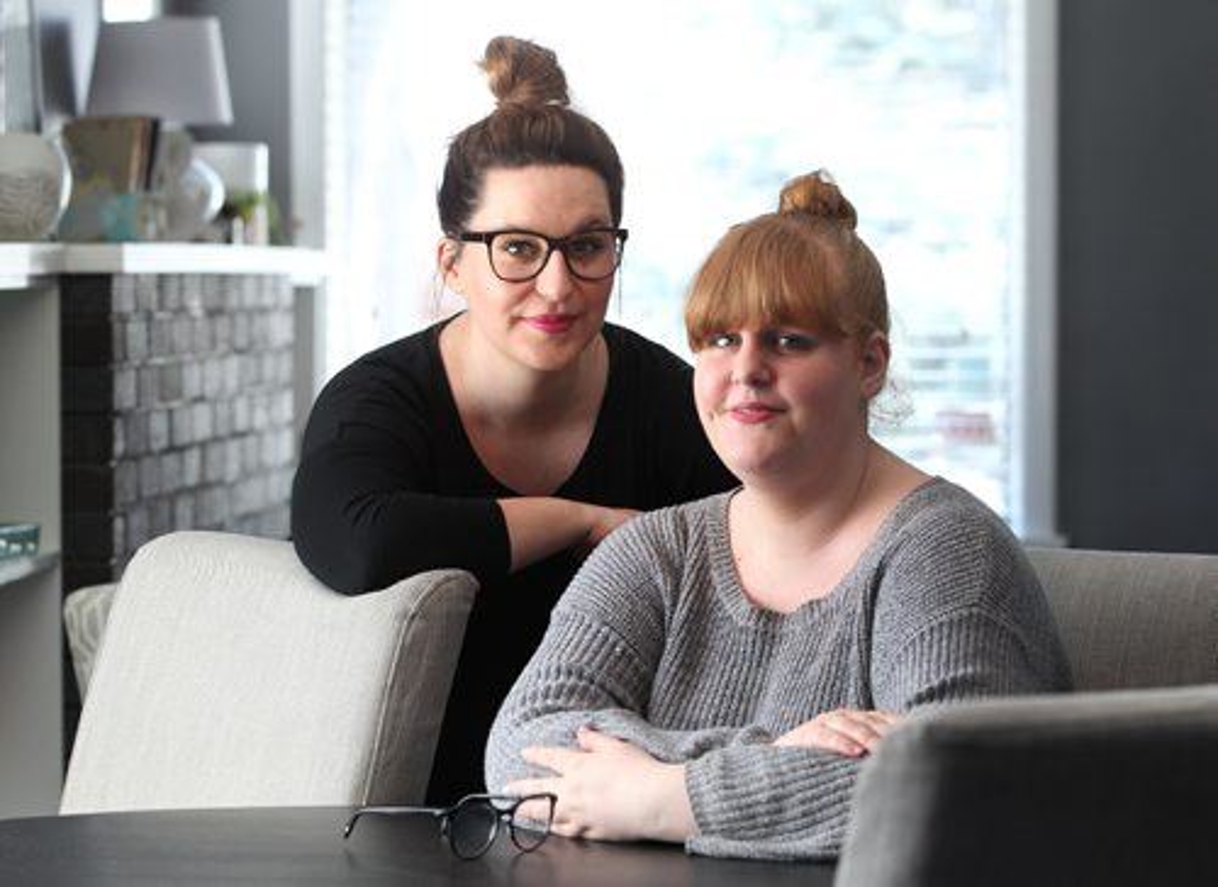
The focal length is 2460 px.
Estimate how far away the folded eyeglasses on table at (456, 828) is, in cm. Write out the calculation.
Endpoints: (344, 827), (550, 827)
Real size: about 15.7 cm
Apparent size = 550 - 344 = 206 px
Depth = focal length * real size / apparent size = 2460 * 15.7 / 206 = 187.5 cm
